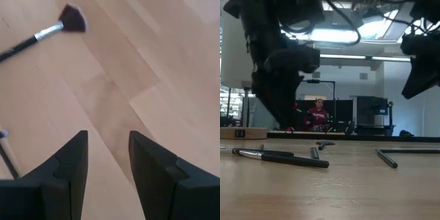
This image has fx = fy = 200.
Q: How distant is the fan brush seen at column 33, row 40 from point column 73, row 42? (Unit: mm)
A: approximately 52 millimeters
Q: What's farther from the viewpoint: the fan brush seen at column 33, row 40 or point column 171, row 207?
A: the fan brush seen at column 33, row 40
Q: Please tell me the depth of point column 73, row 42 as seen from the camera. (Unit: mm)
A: approximately 257 millimeters
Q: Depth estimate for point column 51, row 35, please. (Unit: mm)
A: approximately 260 millimeters
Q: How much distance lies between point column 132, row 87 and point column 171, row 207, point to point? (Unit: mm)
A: approximately 182 millimeters
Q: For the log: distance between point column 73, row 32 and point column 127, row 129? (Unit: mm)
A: approximately 147 millimeters
